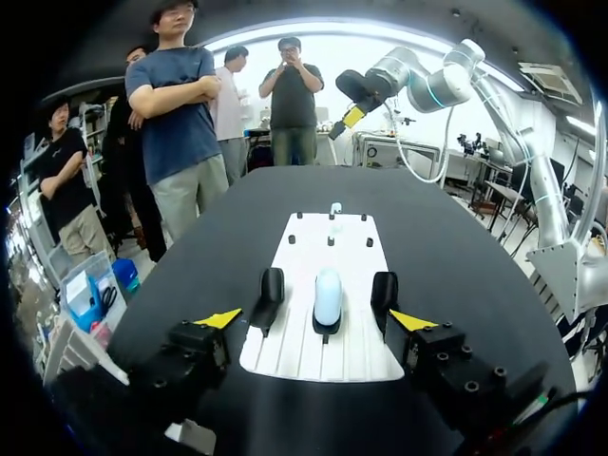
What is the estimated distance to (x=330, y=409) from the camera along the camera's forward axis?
0.408 feet

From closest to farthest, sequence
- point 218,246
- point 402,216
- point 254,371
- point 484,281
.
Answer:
point 254,371 → point 484,281 → point 218,246 → point 402,216

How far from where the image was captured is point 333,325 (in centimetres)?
16.5

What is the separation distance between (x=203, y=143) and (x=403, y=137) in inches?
100.69

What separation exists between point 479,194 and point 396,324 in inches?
134.73

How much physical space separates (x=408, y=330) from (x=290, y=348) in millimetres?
131

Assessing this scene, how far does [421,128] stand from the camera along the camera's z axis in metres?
2.346

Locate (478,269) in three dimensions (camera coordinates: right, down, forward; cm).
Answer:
(27.4, 5.2, 25.9)

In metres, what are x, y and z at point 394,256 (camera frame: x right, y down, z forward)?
(0.119, 0.028, 0.294)

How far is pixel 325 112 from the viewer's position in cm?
253.6

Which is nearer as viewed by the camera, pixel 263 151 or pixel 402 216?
pixel 402 216

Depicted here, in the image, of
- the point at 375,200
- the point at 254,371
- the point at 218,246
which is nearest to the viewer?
the point at 254,371

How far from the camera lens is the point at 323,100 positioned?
97.50 inches

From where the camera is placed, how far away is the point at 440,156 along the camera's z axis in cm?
205.9

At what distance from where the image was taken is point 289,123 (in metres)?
1.397

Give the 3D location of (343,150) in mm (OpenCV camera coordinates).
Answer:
(396, -1368, 2874)

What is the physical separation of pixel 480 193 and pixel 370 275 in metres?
3.309

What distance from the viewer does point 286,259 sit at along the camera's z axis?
0.916 feet

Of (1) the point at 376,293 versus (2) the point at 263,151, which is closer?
(1) the point at 376,293

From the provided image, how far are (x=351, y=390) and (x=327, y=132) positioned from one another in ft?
8.906

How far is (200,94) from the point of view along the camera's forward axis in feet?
1.667

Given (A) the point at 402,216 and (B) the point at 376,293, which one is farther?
(A) the point at 402,216

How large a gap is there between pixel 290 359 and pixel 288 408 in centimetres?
4.9
